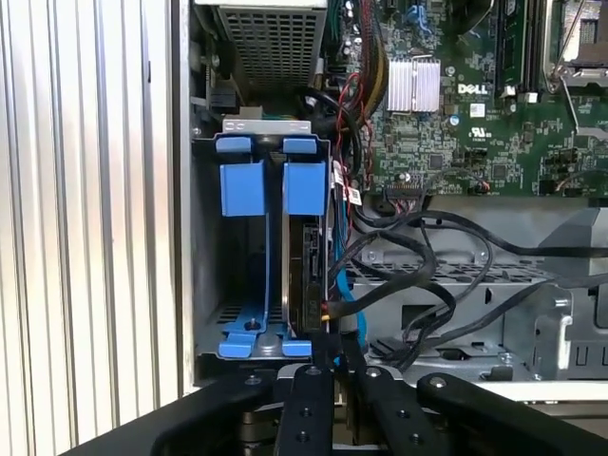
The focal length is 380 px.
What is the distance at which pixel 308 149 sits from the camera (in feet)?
0.61

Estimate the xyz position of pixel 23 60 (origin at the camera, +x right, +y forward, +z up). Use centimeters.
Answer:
(-24.3, 32.3, 15.0)

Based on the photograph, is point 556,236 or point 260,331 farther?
point 556,236

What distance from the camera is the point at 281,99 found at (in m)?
0.31

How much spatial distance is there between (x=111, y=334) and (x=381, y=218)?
26.8 cm

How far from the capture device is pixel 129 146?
0.34 meters

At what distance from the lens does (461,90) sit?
12.71 inches

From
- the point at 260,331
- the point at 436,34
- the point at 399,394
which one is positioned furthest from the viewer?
the point at 436,34

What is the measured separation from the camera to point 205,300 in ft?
0.76

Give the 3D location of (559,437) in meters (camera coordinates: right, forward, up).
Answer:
(0.051, 0.075, -0.041)

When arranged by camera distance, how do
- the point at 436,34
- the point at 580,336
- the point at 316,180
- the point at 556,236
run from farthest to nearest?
1. the point at 436,34
2. the point at 556,236
3. the point at 580,336
4. the point at 316,180

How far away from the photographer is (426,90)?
0.32m

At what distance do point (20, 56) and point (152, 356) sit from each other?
29.0 cm

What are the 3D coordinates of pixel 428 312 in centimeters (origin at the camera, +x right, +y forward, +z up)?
(8.5, 25.3, -5.3)

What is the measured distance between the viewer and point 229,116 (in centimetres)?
21.2

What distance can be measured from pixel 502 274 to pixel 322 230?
0.558ft

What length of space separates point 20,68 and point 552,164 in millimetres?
474

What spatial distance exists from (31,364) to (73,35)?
0.30 m

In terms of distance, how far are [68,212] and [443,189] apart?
334 mm

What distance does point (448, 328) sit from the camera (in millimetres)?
256

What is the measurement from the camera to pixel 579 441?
74mm

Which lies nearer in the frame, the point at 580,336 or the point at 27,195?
the point at 580,336

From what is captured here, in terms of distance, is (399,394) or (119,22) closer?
(399,394)
